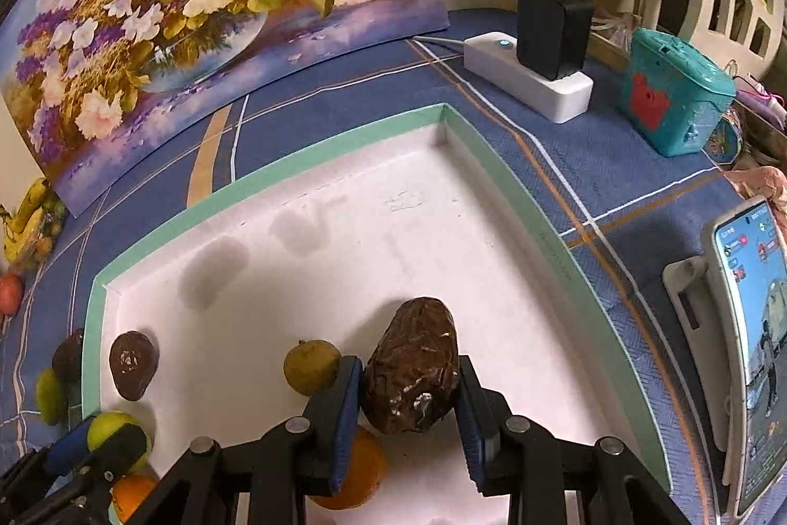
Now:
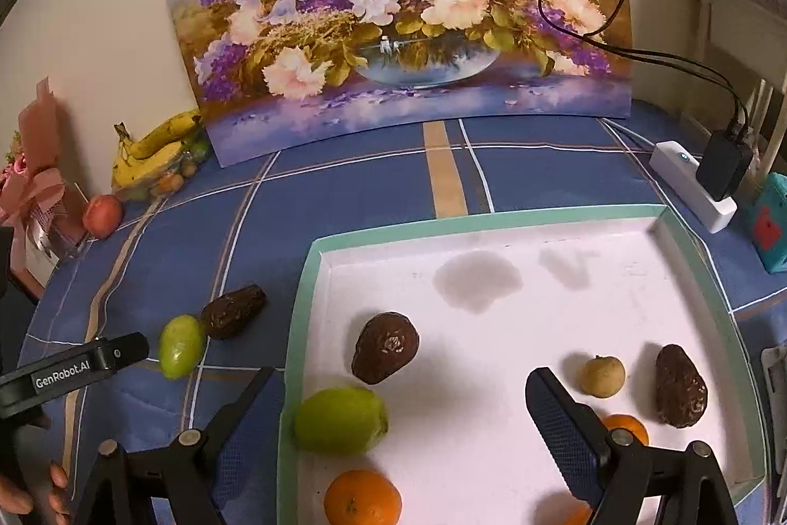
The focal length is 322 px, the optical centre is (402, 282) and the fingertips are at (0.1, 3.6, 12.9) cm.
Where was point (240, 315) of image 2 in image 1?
[73, 359]
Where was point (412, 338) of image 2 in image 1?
[147, 352]
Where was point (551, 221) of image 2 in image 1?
[284, 176]
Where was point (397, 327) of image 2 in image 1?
[128, 347]
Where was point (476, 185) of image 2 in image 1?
[225, 167]
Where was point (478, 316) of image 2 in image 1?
[206, 311]
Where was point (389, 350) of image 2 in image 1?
[125, 370]
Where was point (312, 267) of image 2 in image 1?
[96, 304]
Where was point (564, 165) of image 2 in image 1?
[338, 104]
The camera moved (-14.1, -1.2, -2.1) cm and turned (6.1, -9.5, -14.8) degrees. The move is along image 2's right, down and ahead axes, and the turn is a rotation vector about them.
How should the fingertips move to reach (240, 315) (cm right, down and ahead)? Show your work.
In image 1: (73, 359)
Lens distortion: too large to triangulate
Depth by eye ≈ 21.7 cm
Right of the camera ≈ -12.1 cm
Down from the camera ≈ 2.5 cm
Offset = (right, down, depth) - fingertips = (-12.1, 2.5, 21.7) - (0.1, 3.6, 12.9) = (-12.2, -1.1, 8.8) cm
Between the fingers? no
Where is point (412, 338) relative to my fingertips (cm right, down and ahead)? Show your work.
In image 1: (147, 352)
Lens distortion: too large to triangulate
Depth by eye ≈ 17.4 cm
Right of the camera = (x - centre x) * depth / focal length = (412 - 402) * 17.4 / 322 = 0.5 cm
Down from the camera = (y - centre y) * depth / focal length = (338 - 282) * 17.4 / 322 = 3.0 cm
Offset = (right, down, depth) - fingertips = (0.5, 3.0, 17.4) - (0.1, 3.6, 12.9) = (0.4, -0.6, 4.5) cm
Between the fingers? no
